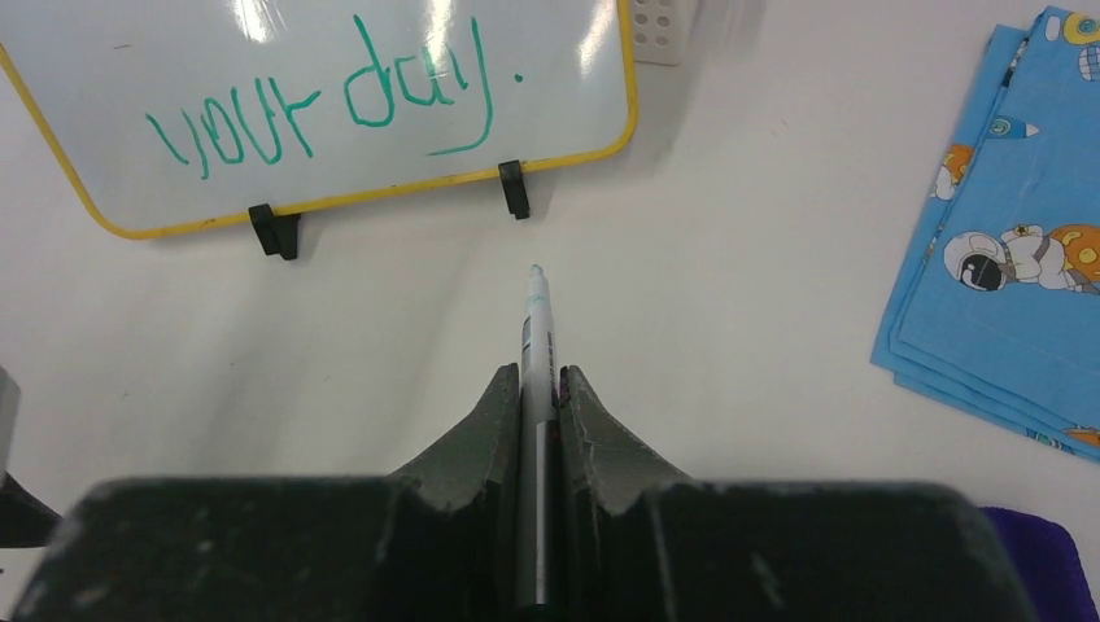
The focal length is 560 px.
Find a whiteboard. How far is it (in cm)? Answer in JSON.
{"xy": [219, 106], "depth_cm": 32.2}
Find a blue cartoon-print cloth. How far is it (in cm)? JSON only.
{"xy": [987, 344], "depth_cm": 28.7}
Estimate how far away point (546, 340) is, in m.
0.163
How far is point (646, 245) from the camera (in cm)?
34.2
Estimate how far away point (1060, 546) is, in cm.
23.6
